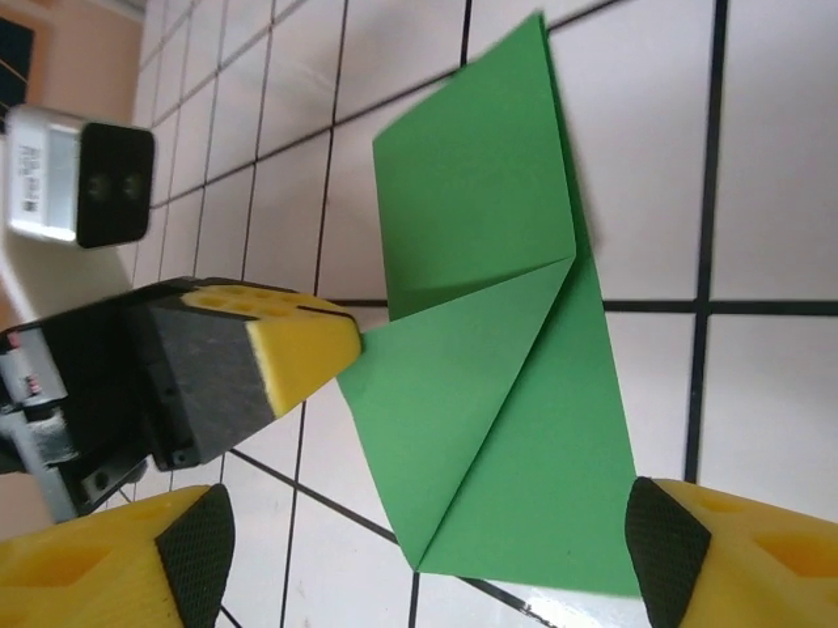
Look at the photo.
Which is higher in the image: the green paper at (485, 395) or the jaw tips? The green paper at (485, 395).
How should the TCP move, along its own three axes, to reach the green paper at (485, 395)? Right 2.1 cm, then down 3.3 cm, then forward 8.3 cm.
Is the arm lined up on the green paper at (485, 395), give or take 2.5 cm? No.
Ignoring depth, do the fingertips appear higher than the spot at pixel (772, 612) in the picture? Yes.
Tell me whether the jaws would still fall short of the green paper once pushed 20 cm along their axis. No.
